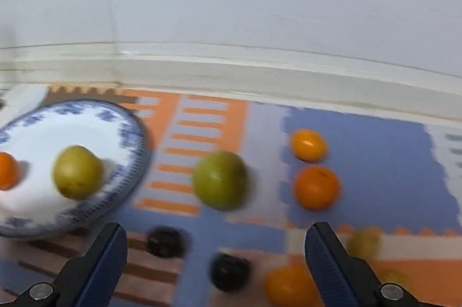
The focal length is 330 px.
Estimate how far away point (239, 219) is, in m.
0.270
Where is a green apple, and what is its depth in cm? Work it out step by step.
Location: (219, 180)
Edges: (215, 151), (225, 211)
Apparent size = √((225 − 215)² + (211 − 151)²) = 61 px
Actual size ≈ 5.0 cm
Depth = focal length × actual size / apparent size = 330 × 5.0 / 61 = 27.0 cm
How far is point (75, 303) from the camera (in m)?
0.069
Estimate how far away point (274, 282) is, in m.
0.202
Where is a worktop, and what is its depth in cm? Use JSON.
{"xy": [384, 167], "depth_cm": 31.4}
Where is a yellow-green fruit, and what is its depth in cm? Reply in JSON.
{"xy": [77, 172], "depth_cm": 26.0}
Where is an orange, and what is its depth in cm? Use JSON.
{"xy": [2, 170], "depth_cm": 27.6}
